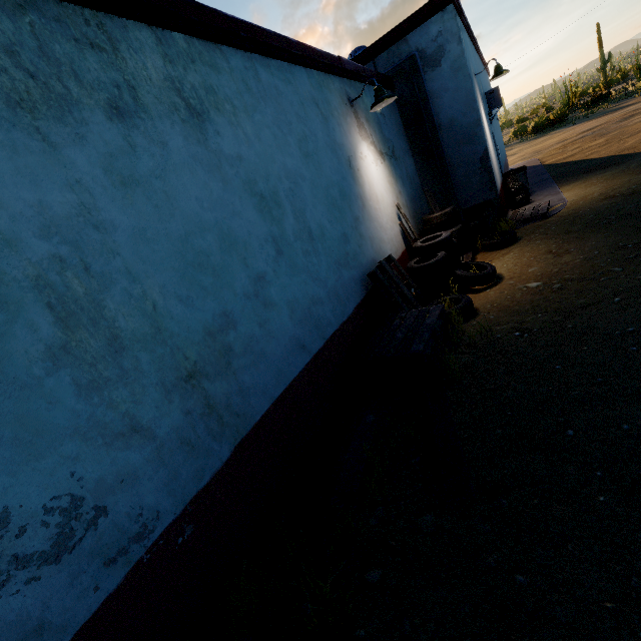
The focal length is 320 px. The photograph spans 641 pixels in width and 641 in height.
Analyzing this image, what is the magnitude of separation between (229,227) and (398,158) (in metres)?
5.71

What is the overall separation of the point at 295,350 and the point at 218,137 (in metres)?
2.12

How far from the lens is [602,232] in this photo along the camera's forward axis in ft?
17.4

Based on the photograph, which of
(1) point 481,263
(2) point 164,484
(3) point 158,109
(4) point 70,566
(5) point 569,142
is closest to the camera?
(4) point 70,566

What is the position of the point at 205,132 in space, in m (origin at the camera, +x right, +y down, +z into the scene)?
(-1.01, -1.65, 2.82)

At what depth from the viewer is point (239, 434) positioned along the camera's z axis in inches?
101

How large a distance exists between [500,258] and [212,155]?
18.1 ft

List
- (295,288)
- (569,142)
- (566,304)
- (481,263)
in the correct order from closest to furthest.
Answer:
(295,288) < (566,304) < (481,263) < (569,142)

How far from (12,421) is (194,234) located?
5.29ft

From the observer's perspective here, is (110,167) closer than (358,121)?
Yes

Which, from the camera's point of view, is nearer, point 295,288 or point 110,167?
point 110,167

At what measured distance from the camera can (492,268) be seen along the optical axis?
17.4ft

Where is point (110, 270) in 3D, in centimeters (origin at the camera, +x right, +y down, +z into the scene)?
(-131, -31, 201)

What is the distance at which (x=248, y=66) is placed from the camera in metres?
3.46

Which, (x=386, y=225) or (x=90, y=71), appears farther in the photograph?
(x=386, y=225)

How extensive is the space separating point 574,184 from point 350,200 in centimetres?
813

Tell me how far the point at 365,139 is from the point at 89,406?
19.2 feet

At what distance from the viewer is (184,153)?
2.60m

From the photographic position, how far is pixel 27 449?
157 cm

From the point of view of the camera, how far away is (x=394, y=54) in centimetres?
736

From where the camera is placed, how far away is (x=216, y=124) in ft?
9.65

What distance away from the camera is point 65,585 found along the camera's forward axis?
1.59 meters

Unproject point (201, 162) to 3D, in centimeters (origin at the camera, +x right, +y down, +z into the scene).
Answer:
(-101, -134, 273)
